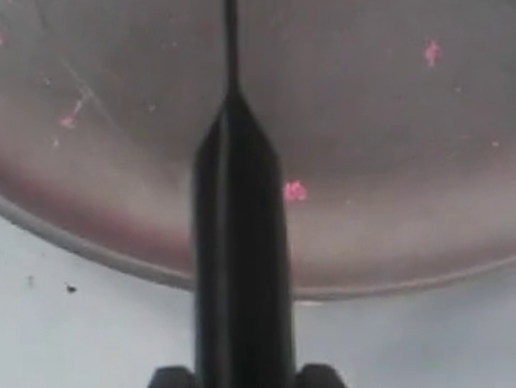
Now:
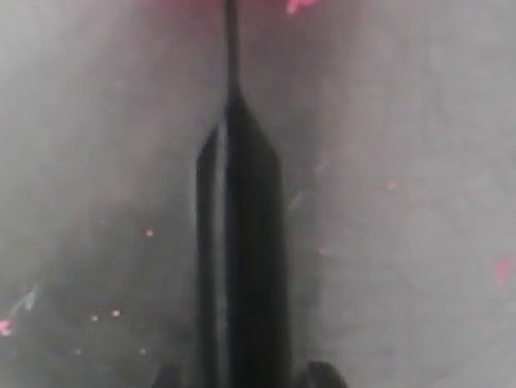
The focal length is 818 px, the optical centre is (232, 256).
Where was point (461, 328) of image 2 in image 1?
[410, 102]
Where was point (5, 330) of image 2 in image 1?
[71, 124]
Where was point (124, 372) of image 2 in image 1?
[161, 151]
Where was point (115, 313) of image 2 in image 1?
[151, 108]
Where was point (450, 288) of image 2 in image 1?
[398, 72]
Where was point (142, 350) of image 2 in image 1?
[174, 134]
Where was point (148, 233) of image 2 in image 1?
[174, 44]
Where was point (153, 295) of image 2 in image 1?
[180, 91]
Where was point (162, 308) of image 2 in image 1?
[187, 100]
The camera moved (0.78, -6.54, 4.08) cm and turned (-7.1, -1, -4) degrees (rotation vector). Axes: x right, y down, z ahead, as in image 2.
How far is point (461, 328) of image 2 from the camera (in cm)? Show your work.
In image 1: (410, 102)
Lens distortion: small
Without the rotation = (410, 102) rotated by (7.1, 1, 4) degrees = (445, 7)
Shift in y = 7 − 328 = -321 px
Pixels from centre = 7 − 256 = -249 px
Depth = (focal length × move down − pixels from centre × move ahead) / shift = (818 × (-6.54) − (-249) × 4.08) / (-321) = (-5349.72 − (-1015.92)) / (-321) = -4333.8 / (-321) = 13.5 cm
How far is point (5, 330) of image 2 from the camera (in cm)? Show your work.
In image 1: (71, 124)
Lens distortion: small
Without the rotation = (71, 124) rotated by (7.1, 1, 4) degrees = (95, 7)
Shift in y = 7 − 330 = -323 px
Pixels from centre = 7 − 256 = -249 px
Depth = (focal length × move down − pixels from centre × move ahead) / shift = (818 × (-6.54) − (-249) × 4.08) / (-323) = (-5349.72 − (-1015.92)) / (-323) = -4333.8 / (-323) = 13.4 cm
